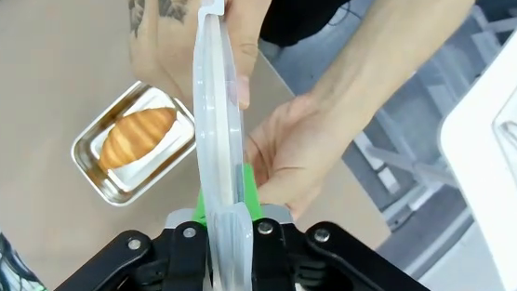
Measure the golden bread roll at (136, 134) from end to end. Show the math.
Physical size ≈ 13.5 cm
Edge pixels: (100, 153), (176, 115)
Size in pixels = √((176 − 100)² + (153 − 115)²) = 85 px
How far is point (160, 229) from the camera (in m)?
0.540
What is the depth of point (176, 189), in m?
0.540
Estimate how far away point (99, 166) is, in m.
0.523
